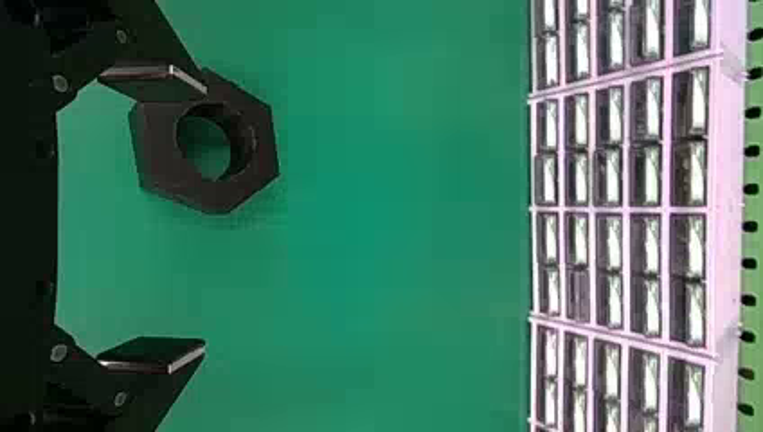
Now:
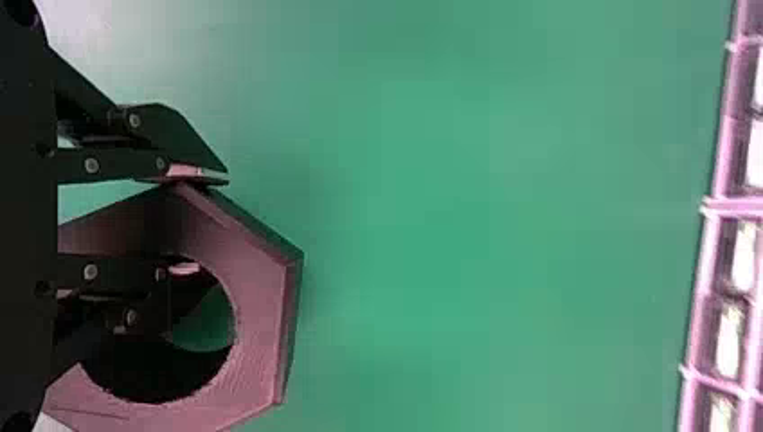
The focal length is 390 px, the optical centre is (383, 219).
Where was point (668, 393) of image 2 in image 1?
[522, 224]
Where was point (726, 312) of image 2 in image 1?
[546, 163]
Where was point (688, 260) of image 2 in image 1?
[523, 136]
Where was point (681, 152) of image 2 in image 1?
[508, 63]
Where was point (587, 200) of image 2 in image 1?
[451, 99]
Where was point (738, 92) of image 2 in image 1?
[537, 19]
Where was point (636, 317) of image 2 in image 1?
[494, 175]
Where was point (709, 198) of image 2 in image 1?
[530, 93]
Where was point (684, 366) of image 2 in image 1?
[530, 205]
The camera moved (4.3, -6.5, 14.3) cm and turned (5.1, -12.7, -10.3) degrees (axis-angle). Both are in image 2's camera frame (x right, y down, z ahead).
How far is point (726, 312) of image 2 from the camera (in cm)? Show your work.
In image 1: (546, 163)
Lens distortion: small
With the camera's turn undone = (546, 163) rotated by (-5.1, 12.7, 10.3) degrees = (664, 235)
Shift in y = 235 - 312 = -77 px
Pixels from centre = 235 - 219 = 16 px
Depth = (focal length * move down - pixels from centre * move ahead) / shift = (390 * (-6.5) - 16 * 14.3) / (-77) = (-2535 - 228.8) / (-77) = -2763.8 / (-77) = 35.9 cm
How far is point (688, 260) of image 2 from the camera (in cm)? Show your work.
In image 1: (523, 136)
Lens distortion: small
With the camera's turn undone = (523, 136) rotated by (-5.1, 12.7, 10.3) degrees = (639, 201)
Shift in y = 201 - 260 = -59 px
Pixels from centre = 201 - 219 = -18 px
Depth = (focal length * move down - pixels from centre * move ahead) / shift = (390 * (-6.5) - (-18) * 14.3) / (-59) = (-2535 - (-257.4)) / (-59) = -2277.6 / (-59) = 38.6 cm
